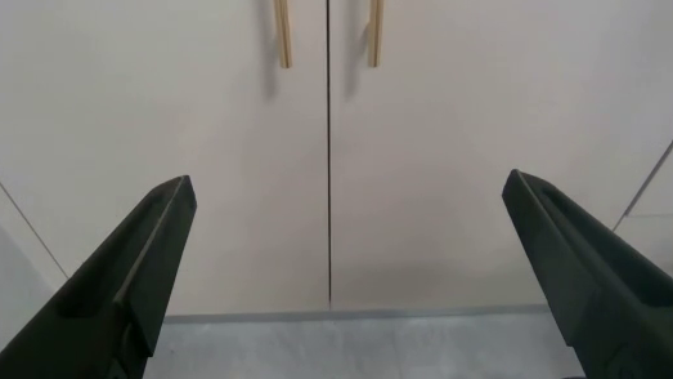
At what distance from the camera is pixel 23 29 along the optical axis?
1.112 feet

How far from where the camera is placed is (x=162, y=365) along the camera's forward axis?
25.86 inches

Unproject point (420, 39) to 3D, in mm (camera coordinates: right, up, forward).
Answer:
(68, 123, 354)

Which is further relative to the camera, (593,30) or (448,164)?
(448,164)

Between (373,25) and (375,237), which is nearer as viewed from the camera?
(373,25)

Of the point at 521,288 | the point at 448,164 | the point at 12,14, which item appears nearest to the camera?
the point at 12,14

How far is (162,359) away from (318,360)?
0.253 m

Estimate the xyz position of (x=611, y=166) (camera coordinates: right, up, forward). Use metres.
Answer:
(0.293, 0.024, 0.459)

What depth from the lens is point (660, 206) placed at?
1.659ft

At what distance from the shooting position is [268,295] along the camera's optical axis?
23.08 inches

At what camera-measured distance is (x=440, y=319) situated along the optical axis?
72.9 centimetres

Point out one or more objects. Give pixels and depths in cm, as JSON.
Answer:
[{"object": "double doors", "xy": [167, 123], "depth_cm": 39.9}]

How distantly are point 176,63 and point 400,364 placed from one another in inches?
21.85

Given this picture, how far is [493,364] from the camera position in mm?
679

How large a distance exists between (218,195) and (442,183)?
0.800ft

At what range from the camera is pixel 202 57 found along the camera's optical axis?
1.174 feet

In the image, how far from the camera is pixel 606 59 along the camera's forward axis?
377 millimetres

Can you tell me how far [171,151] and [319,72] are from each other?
17.1 centimetres
